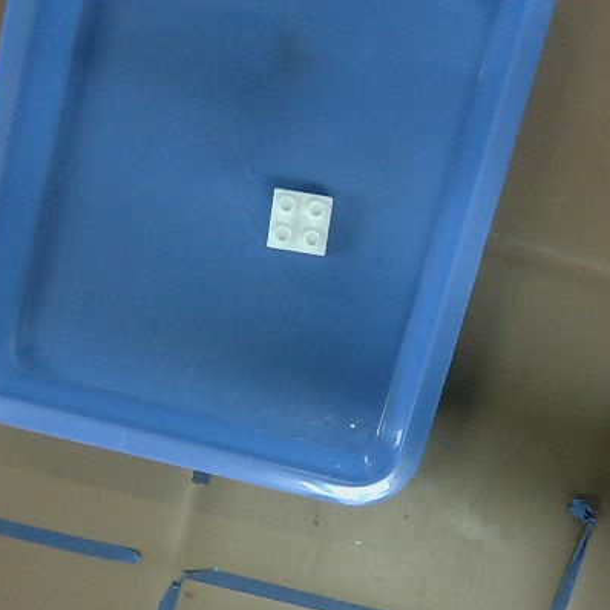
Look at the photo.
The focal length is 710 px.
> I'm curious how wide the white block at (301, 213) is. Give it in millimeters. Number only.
32
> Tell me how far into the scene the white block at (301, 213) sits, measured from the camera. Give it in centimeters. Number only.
38.5
